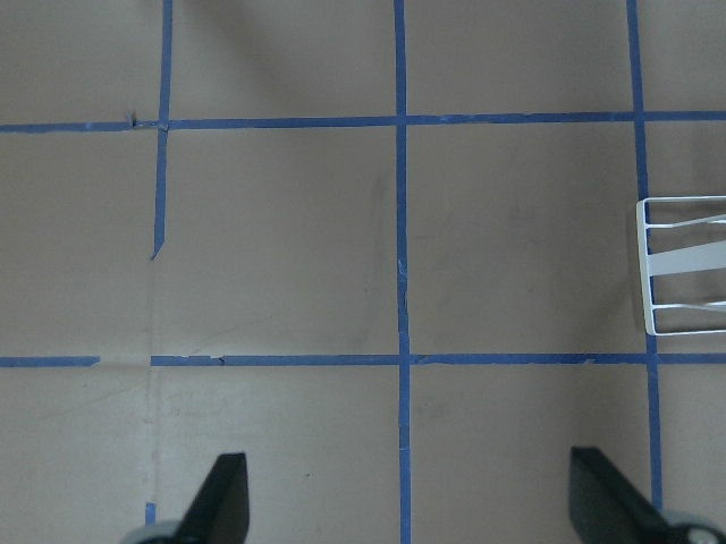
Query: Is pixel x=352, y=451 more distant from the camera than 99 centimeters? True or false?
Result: False.
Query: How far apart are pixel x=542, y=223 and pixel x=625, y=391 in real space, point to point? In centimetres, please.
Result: About 17.9 centimeters.
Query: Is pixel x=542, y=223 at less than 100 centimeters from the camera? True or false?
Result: True.
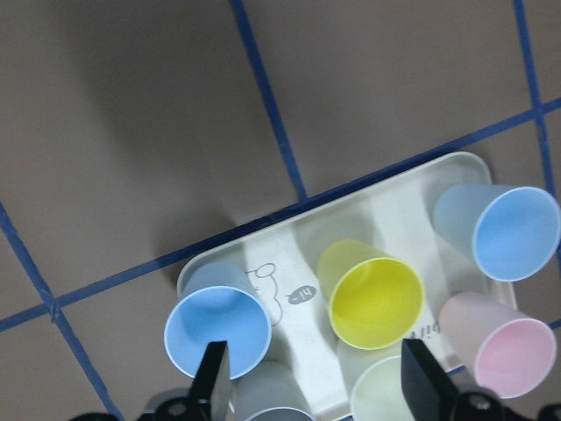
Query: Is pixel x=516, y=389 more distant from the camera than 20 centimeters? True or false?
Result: True.
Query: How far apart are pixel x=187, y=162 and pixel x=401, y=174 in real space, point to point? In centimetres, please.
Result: About 18.9 centimeters.
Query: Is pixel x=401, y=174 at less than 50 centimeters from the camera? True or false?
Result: True.
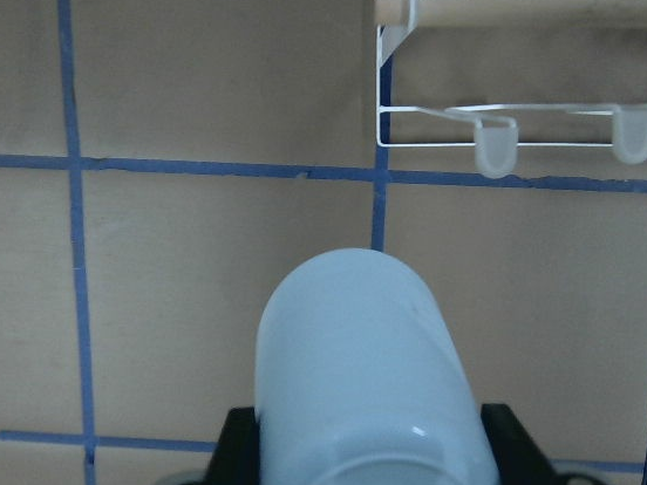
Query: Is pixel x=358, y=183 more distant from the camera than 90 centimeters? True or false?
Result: False.
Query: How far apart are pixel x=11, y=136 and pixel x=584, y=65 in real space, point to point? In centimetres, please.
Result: About 43.5 centimeters.
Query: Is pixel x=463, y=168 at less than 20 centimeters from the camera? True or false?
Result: False.
